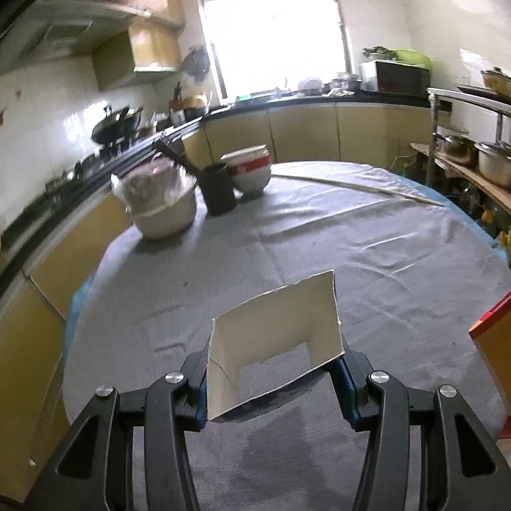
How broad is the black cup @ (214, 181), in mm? 73
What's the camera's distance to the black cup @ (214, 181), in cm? 49.1
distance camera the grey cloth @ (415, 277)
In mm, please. 311
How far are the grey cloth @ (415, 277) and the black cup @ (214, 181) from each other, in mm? 433
